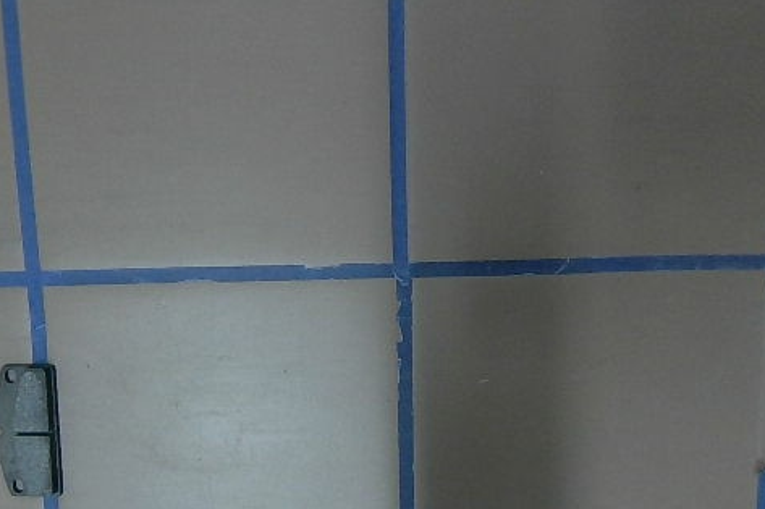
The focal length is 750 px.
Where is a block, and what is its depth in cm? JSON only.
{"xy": [28, 429], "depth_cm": 49.5}
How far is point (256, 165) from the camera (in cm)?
48.0
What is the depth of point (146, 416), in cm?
50.3
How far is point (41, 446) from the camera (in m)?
0.496
